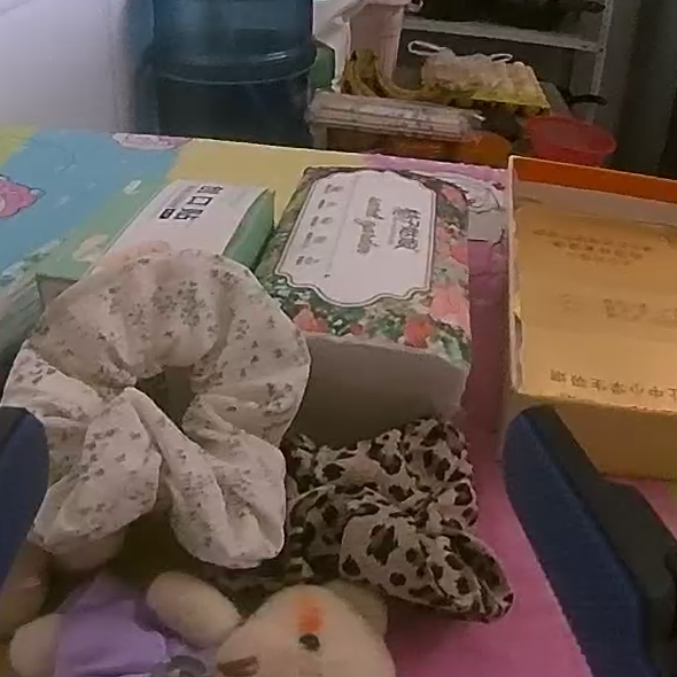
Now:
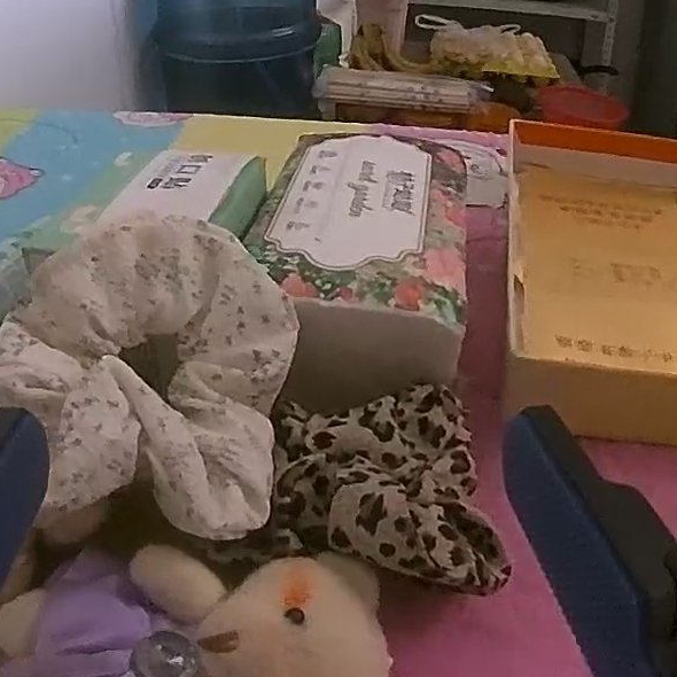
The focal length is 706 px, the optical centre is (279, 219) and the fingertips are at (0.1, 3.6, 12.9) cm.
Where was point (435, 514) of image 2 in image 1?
[442, 545]
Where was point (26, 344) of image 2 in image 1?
[45, 373]
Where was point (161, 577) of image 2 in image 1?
[177, 603]
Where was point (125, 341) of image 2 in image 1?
[142, 371]
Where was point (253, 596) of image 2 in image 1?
[267, 621]
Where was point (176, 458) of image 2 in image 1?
[195, 489]
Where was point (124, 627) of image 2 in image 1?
[141, 651]
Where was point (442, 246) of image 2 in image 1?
[447, 283]
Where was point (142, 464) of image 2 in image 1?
[162, 494]
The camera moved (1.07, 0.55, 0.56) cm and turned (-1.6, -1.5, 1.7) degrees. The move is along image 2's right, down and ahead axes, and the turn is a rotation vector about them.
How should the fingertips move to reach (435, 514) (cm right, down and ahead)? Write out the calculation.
Same point in image 1: (442, 545)
Lens distortion: too large to triangulate
Depth ≈ 17.6 cm
Right of the camera ≈ 4.2 cm
Down from the camera ≈ 8.0 cm
From the fingertips = (right, down, depth) - fingertips = (4.2, 8.0, 17.6) - (0.1, 3.6, 12.9) = (4.1, 4.4, 4.7) cm
Between the fingers? no
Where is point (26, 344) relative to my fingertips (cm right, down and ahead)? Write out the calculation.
Same point in image 1: (45, 373)
Lens distortion: noticeable, but triangulation still works here
Corrected for the turn = (45, 373) rotated by (1.6, 1.5, -1.7) degrees = (71, 358)
Parallax in x = 71 - 26 = 45 px
Pixels from centre = 71 - 279 = -208 px
Depth = (focal length × move right - pixels from centre × move ahead) / parallax = (706 × 1.07 - (-208) × 0.56) / 45 = (755.42 - (-116.48)) / 45 = 871.9 / 45 = 19.4 cm
Right of the camera ≈ -7.3 cm
Down from the camera ≈ 3.6 cm
From the fingertips = (right, down, depth) - fingertips = (-7.3, 3.6, 19.4) - (0.1, 3.6, 12.9) = (-7.4, 0.0, 6.5) cm
Between the fingers? no
